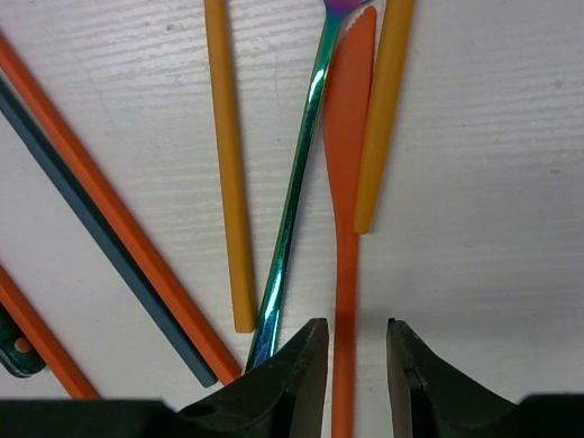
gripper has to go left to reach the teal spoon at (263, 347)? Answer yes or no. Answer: yes
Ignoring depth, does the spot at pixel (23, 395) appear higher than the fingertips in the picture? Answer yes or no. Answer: no
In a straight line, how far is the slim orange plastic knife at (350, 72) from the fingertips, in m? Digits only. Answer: 0.081
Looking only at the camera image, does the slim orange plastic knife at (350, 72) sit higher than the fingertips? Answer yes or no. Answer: yes
